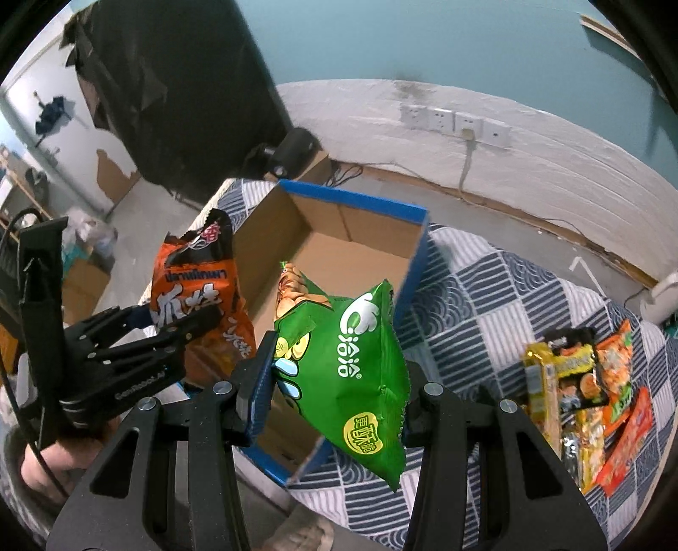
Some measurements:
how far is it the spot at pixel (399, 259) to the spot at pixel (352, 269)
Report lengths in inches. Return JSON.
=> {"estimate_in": 3}
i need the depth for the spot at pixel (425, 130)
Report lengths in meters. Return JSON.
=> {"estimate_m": 0.70}
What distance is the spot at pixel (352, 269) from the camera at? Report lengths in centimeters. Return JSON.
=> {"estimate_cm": 39}
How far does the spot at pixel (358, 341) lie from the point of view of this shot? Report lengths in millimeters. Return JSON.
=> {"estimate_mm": 88}
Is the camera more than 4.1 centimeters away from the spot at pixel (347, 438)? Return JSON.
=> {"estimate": true}
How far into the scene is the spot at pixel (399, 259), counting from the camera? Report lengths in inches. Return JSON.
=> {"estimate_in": 15}
